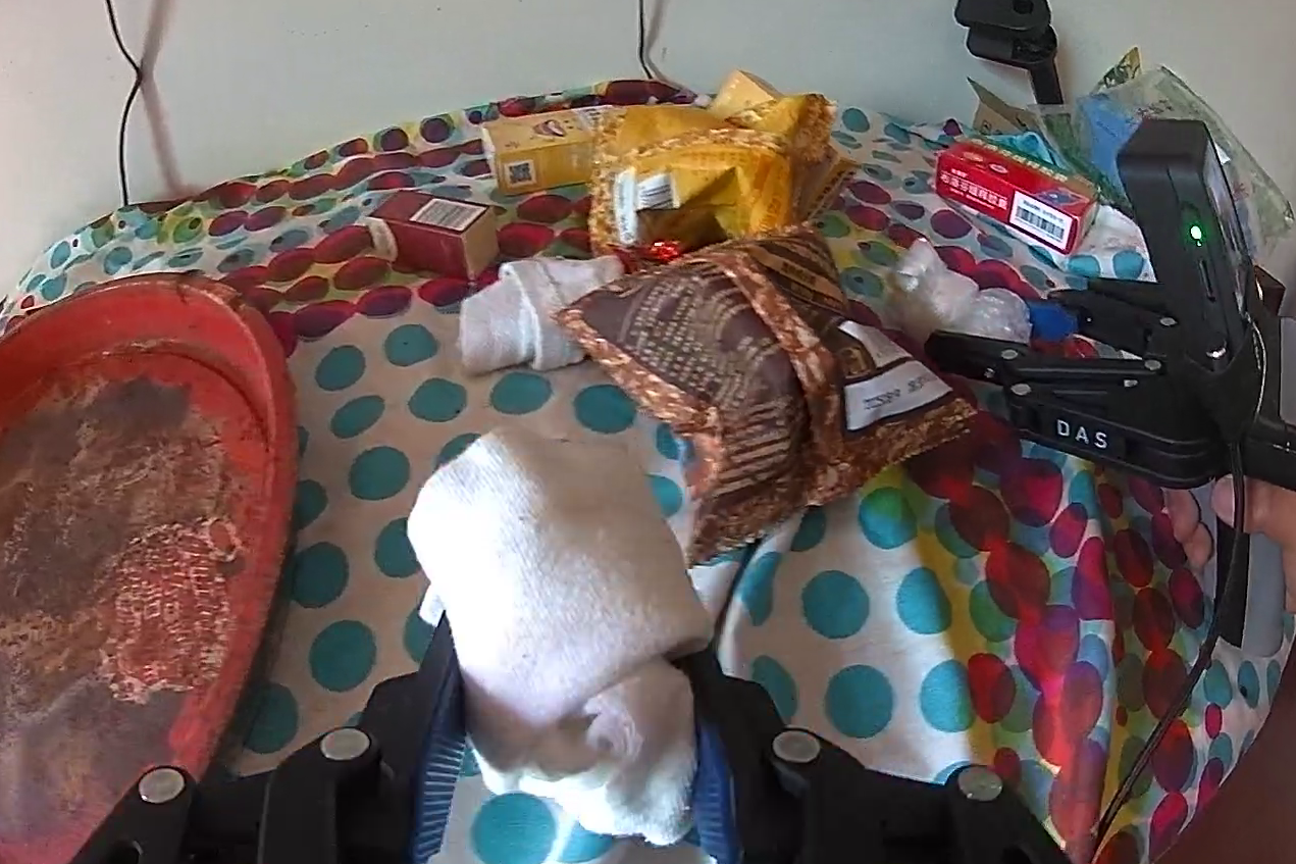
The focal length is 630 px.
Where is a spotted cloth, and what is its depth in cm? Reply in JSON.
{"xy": [1000, 602], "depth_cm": 18.7}
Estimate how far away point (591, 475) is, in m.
0.11
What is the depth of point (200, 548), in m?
0.21
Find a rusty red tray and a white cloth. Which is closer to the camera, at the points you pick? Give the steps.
Rusty red tray: pixel (55, 593), depth ≈ 19.8 cm
White cloth: pixel (548, 552), depth ≈ 9.8 cm
Compare the depths: 9.8 < 19.8
Answer: white cloth
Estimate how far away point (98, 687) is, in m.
0.18
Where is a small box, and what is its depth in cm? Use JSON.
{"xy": [1046, 206], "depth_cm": 28.3}
